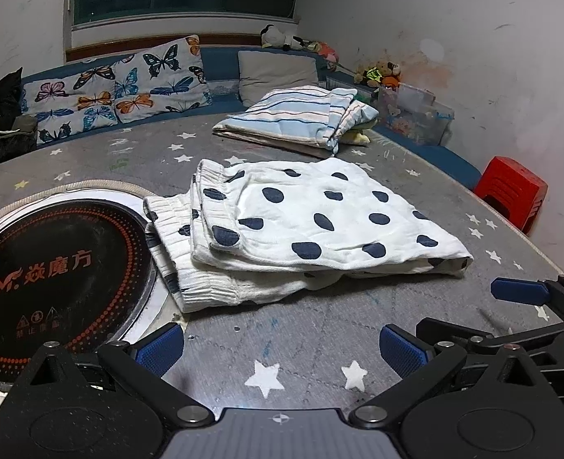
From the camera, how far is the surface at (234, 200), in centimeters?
Approximately 24.5 centimeters
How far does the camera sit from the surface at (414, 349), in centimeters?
Approximately 9.9 centimeters
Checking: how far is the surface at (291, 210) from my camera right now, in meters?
Approximately 0.254 meters
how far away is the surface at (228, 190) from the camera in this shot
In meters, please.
Approximately 0.254 meters
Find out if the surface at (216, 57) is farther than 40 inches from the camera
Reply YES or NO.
YES
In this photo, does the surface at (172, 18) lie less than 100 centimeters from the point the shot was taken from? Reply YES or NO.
NO
